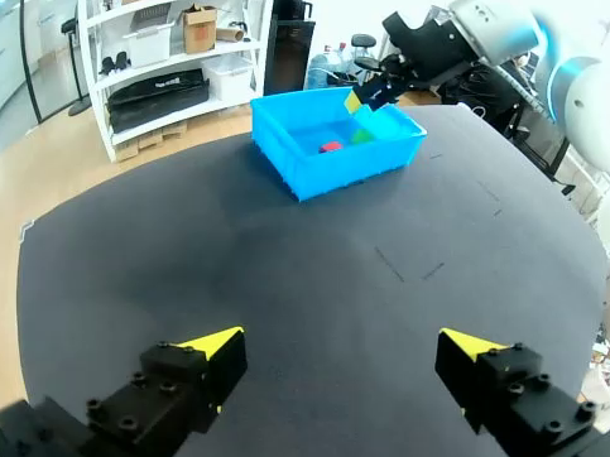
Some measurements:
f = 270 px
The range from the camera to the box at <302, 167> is 29.3 cm.
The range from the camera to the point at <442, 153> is 47.0 cm.
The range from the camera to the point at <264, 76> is 173.6 cm.
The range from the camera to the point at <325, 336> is 23.8 cm.
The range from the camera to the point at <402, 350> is 23.2 cm.
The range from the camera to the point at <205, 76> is 156.0 cm.
